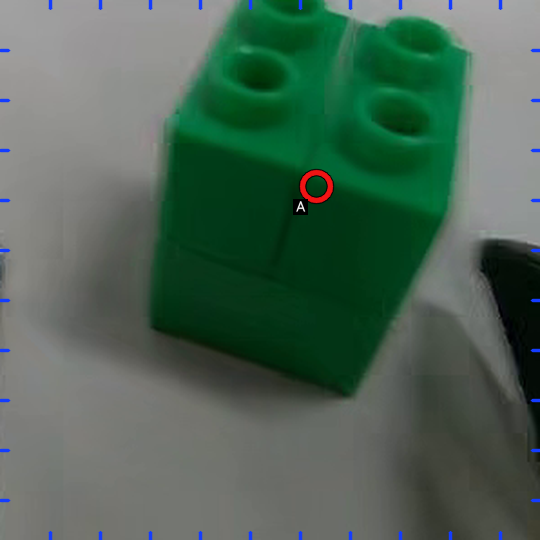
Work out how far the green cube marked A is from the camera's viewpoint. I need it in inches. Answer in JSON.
{"estimate_in": 3.2}
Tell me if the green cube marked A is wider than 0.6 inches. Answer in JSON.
{"estimate": true}
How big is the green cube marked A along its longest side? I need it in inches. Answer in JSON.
{"estimate_in": 2.0}
